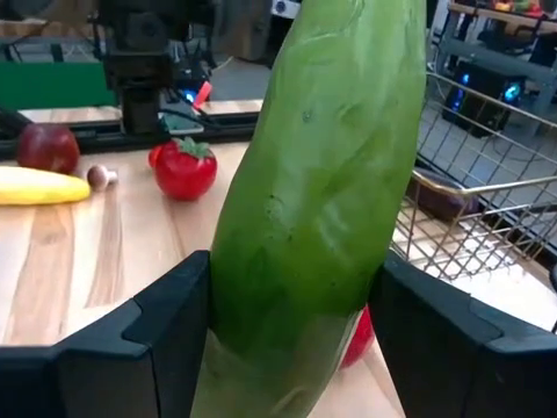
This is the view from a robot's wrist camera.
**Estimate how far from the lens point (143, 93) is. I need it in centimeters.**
49.4 cm

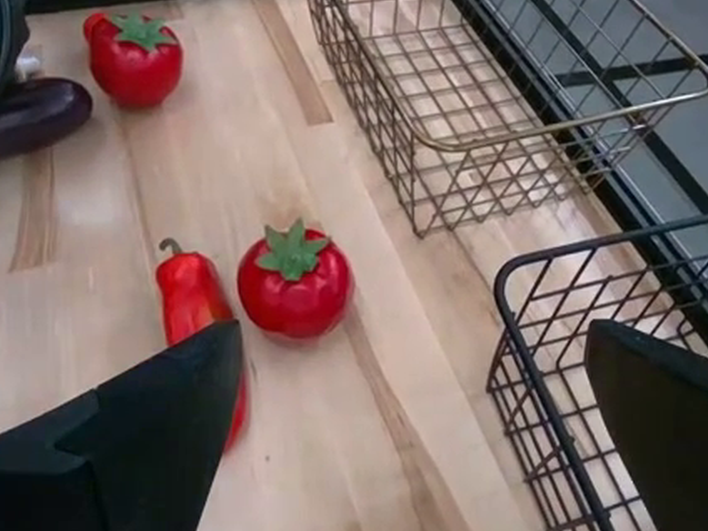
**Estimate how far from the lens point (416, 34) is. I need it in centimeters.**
53.9 cm

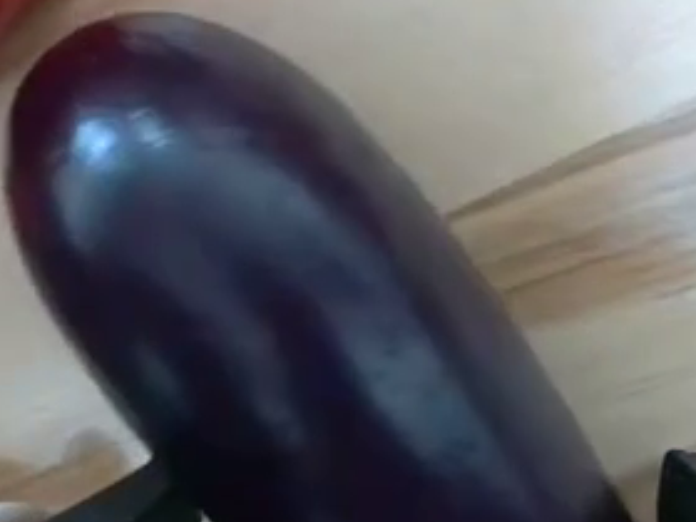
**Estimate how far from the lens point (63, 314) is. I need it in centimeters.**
9.0 cm

